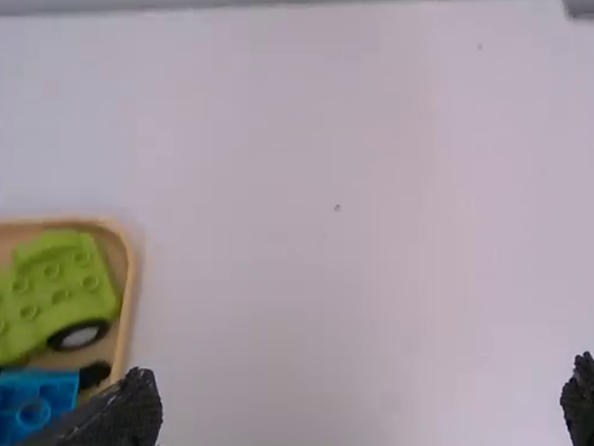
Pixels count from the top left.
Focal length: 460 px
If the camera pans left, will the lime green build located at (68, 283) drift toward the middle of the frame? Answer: yes
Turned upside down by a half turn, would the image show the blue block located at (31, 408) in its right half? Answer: yes
